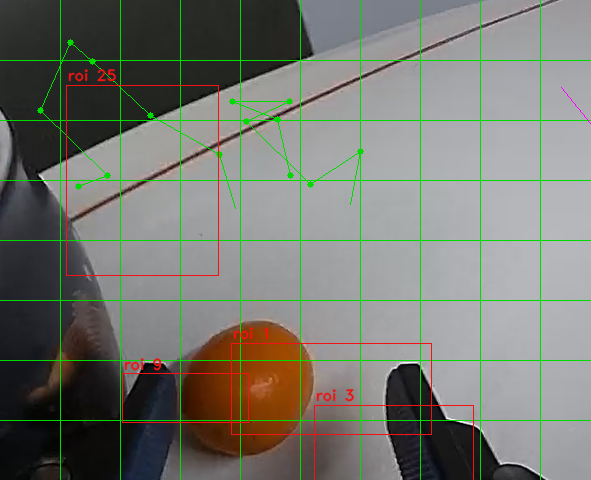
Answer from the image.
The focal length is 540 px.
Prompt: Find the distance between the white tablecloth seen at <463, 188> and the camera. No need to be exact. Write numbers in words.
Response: twenty-two centimetres

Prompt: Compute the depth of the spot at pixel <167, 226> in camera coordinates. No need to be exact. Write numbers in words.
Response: nineteen centimetres

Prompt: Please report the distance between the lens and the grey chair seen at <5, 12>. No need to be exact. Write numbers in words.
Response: twenty-two centimetres

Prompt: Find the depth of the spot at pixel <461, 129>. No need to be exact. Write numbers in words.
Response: twenty-five centimetres

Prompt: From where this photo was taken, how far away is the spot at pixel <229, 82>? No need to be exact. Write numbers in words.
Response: thirty centimetres

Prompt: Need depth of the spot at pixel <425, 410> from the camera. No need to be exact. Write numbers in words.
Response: nine centimetres

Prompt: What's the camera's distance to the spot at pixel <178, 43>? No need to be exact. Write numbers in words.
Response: twenty-eight centimetres

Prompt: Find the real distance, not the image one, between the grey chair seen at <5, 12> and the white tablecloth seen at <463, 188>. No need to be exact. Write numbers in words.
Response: twenty-three centimetres

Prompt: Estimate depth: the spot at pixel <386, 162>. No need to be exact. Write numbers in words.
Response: twenty-three centimetres

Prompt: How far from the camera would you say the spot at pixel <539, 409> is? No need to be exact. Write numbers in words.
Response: fifteen centimetres

